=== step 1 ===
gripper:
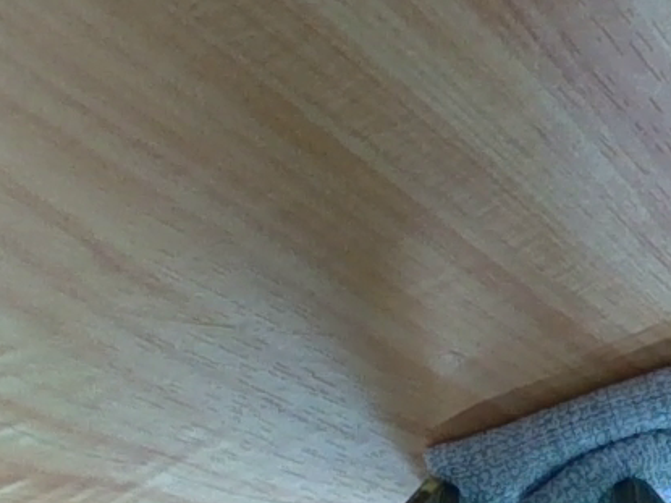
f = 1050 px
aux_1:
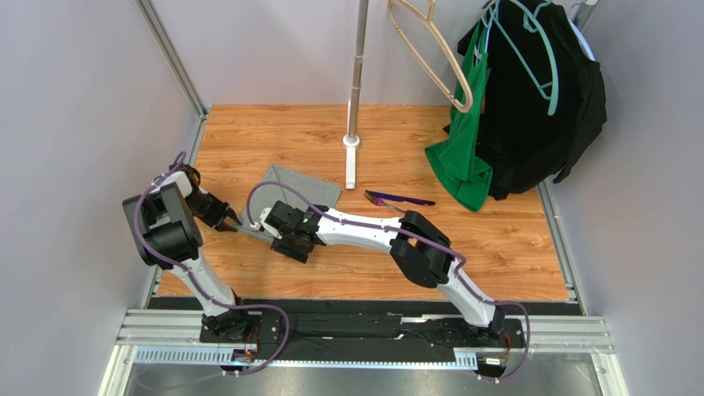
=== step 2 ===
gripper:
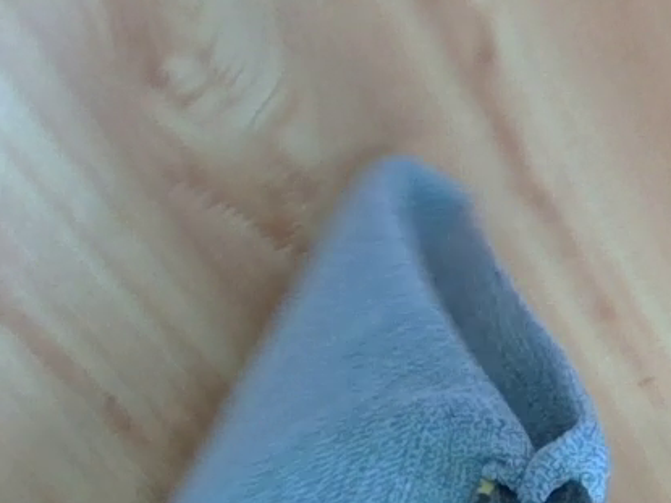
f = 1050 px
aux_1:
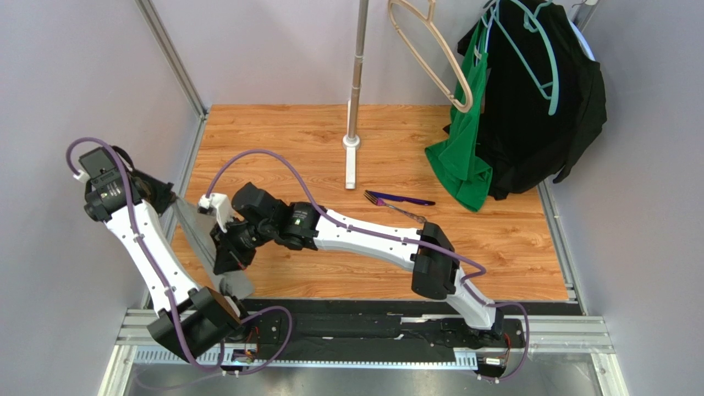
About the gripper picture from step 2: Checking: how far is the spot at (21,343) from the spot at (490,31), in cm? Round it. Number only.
19

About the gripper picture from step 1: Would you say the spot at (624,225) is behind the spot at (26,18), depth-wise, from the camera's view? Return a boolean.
True

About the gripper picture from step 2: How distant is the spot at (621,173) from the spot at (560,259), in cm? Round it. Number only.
4

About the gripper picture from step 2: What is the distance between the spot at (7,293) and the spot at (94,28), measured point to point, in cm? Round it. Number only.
9

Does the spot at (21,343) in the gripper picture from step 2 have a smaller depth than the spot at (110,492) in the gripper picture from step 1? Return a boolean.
False

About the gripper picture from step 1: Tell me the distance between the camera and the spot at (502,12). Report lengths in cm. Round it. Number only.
9

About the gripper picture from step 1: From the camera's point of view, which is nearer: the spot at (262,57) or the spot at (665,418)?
spot at (262,57)

